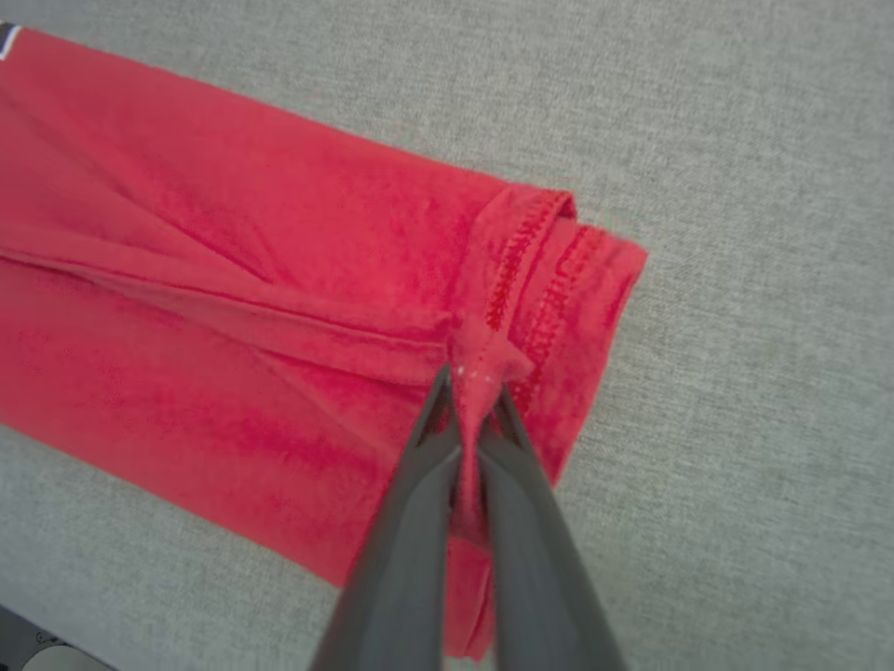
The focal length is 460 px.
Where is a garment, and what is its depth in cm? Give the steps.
Pixel: (176, 276)
Edge pixels: (142, 486), (259, 102)
Apparent size = √((259 − 142)² + (486 − 102)²) = 401 px
Physical size ≈ 12.7 cm
Depth = focal length × physical size / apparent size = 460 × 12.7 / 401 = 14.6 cm
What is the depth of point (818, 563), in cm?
11.3
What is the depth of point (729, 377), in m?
0.121
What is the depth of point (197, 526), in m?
0.141
